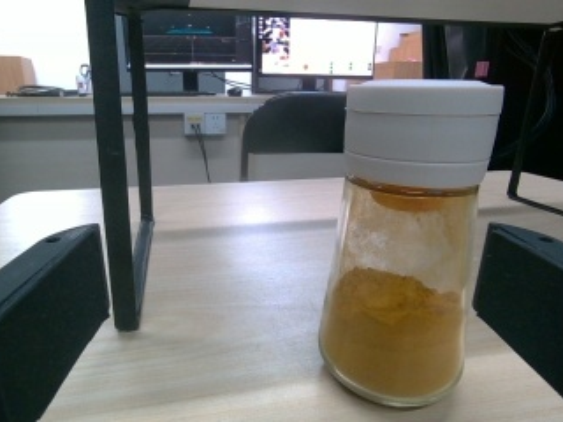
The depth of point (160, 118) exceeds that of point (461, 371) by 130.3 cm.
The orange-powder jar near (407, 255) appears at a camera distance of 15.3 cm.
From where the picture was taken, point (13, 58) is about 325.2 cm away.
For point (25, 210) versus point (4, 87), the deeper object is point (4, 87).
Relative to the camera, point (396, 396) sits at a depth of 17.4 cm.
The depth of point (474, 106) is 13.5 cm.
